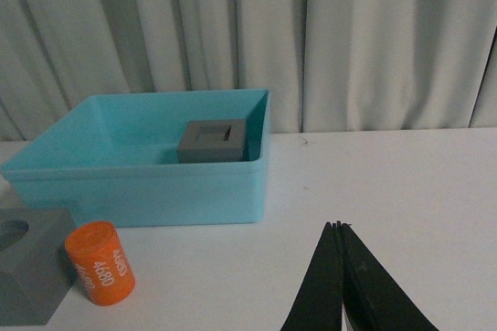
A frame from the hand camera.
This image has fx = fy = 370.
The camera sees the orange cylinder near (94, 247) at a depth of 35 cm.
